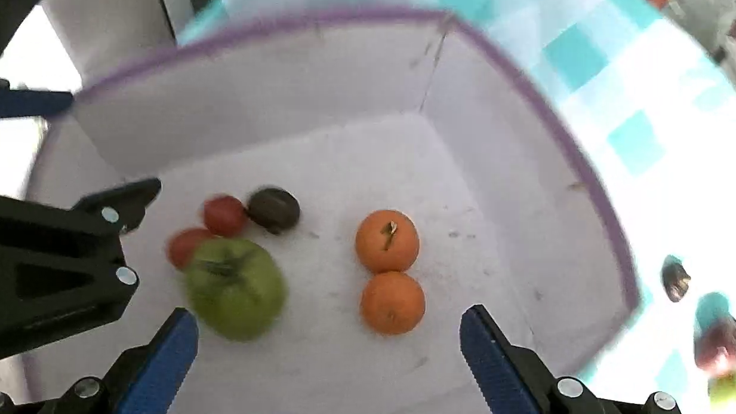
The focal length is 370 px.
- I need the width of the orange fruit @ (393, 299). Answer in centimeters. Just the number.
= 4.6
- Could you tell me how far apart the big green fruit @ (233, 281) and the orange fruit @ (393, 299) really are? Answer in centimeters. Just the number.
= 10.9
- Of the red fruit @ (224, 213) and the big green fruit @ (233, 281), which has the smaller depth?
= big green fruit
